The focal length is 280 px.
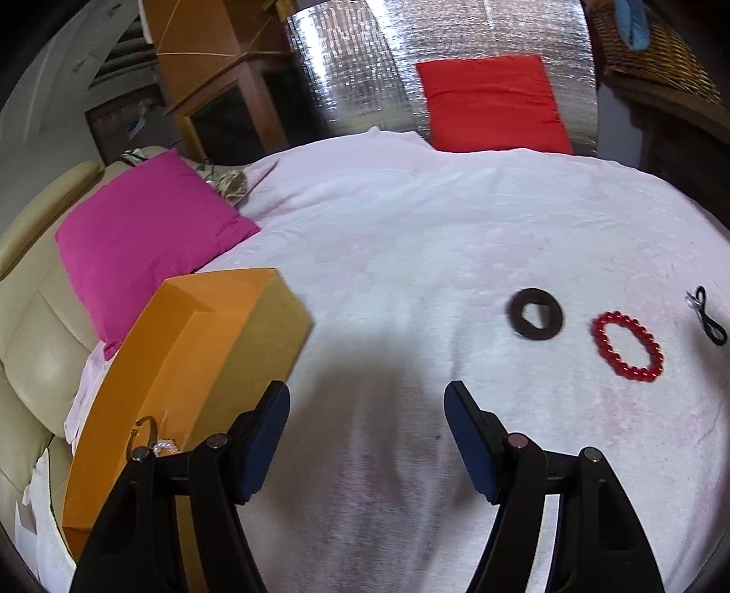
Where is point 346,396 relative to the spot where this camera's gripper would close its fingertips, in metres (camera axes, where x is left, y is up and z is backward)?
(0.012, -0.024, -0.057)

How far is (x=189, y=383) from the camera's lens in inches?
9.14

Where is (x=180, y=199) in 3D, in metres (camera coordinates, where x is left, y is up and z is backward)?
(0.361, 0.222, -0.430)

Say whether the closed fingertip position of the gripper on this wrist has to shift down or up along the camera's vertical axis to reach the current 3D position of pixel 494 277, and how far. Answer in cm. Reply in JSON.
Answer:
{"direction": "up", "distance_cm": 6.5}

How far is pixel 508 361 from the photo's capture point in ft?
0.55

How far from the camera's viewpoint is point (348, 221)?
385 millimetres

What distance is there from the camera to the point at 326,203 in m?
0.48

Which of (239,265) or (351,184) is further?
(351,184)

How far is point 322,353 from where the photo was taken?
221 mm

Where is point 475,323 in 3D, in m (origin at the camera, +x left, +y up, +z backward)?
(-0.084, -0.008, -0.200)

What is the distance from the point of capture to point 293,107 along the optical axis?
0.77 metres

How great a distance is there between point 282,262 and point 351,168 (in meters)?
0.29

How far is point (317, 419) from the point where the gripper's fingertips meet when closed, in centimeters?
7.0

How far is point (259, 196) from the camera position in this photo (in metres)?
0.56

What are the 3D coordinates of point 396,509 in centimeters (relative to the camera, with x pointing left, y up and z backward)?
(-1.7, -10.8, -12.5)

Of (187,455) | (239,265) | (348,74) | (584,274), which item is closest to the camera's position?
(187,455)

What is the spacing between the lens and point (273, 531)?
129 mm

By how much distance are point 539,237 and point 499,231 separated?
45 mm

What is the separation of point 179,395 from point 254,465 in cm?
21.9

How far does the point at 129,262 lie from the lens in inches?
13.93

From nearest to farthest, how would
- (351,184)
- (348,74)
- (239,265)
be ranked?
(239,265), (351,184), (348,74)

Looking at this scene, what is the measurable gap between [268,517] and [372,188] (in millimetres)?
499

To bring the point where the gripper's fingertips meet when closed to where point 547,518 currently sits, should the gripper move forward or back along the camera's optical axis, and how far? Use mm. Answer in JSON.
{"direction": "back", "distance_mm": 38}

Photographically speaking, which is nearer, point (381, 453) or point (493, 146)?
point (381, 453)

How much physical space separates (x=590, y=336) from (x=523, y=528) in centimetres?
17.6

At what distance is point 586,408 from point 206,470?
19.3 cm

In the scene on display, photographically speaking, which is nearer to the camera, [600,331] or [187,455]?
[187,455]
